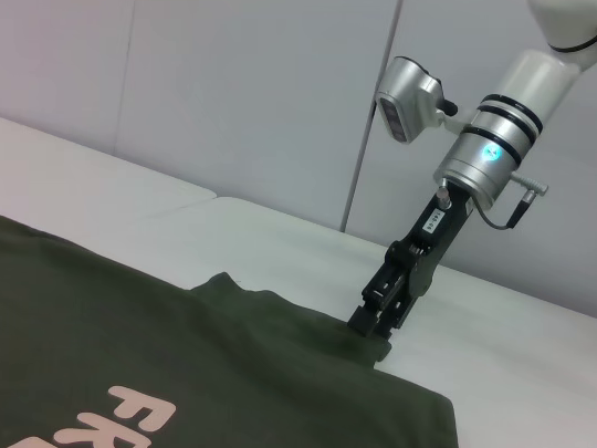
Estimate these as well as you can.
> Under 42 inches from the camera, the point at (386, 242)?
yes
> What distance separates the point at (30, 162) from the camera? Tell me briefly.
The camera depth at the point at (30, 162) is 33.6 inches.
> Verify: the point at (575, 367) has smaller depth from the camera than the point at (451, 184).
no
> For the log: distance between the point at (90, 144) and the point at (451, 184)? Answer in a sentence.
A straight line from the point at (90, 144) to the point at (451, 184) would be 24.4 inches long.
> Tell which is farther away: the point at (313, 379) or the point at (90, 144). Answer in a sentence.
Seen from the camera, of the point at (313, 379) and the point at (90, 144) the further one is the point at (90, 144).
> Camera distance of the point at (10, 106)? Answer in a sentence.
The point at (10, 106) lies at roughly 39.9 inches from the camera.
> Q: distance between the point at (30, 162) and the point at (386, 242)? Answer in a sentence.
The distance of the point at (30, 162) from the point at (386, 242) is about 18.0 inches.
